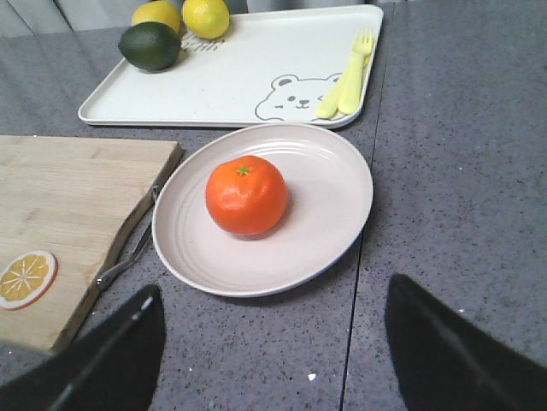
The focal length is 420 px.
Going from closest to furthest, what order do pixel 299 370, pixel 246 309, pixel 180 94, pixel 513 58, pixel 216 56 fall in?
pixel 299 370 → pixel 246 309 → pixel 513 58 → pixel 180 94 → pixel 216 56

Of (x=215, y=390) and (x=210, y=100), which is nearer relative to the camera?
(x=215, y=390)

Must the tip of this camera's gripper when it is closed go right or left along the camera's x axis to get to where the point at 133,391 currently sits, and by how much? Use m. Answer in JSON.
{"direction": "left", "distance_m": 0.032}

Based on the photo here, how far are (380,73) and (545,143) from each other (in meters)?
0.196

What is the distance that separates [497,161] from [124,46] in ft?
1.612

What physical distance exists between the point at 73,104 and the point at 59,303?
35.6 centimetres

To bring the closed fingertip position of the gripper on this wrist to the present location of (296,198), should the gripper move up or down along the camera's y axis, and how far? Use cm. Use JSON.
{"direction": "up", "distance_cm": 3.0}

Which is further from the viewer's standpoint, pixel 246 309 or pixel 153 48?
pixel 153 48

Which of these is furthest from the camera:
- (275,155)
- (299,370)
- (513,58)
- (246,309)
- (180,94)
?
(180,94)

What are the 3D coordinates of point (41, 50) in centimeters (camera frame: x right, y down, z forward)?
(-41.9, -26.5, 77.5)

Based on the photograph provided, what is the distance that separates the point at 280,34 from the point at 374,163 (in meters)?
0.302

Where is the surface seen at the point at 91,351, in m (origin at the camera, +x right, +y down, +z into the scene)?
(-0.034, 0.029, 0.080)

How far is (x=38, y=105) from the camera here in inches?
24.81

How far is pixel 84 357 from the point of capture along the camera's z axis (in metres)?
0.078

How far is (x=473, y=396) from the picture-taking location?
0.069 meters

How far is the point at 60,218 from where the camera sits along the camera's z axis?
423 mm

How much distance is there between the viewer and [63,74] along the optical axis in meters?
0.684

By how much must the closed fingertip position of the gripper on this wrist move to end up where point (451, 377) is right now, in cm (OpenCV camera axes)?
(3.0, 0.1, -3.9)

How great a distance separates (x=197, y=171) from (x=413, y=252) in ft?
0.723

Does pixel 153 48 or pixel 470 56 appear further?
pixel 153 48

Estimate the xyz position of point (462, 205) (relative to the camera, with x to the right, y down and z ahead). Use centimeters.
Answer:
(15.9, 0.8, 35.1)

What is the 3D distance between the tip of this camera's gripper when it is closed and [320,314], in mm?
206

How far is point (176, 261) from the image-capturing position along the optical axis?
351 mm

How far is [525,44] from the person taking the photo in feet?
1.580

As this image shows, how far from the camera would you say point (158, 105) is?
0.553m

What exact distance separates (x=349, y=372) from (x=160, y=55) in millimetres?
479

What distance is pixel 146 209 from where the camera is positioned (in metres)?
0.422
